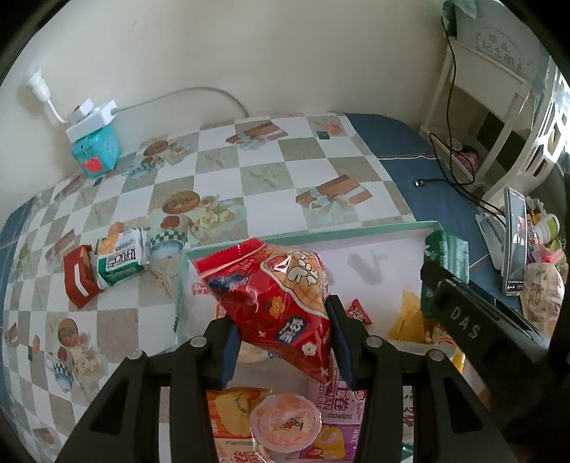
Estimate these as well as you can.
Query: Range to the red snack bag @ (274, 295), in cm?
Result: 8.7 cm
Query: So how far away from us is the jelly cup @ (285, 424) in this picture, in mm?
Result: 113 mm
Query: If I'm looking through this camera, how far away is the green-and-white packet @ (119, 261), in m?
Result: 0.187 m
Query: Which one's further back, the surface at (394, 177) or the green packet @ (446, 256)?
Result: the surface at (394, 177)
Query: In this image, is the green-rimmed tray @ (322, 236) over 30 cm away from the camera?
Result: no
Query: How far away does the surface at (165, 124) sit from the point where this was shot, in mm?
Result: 339 mm
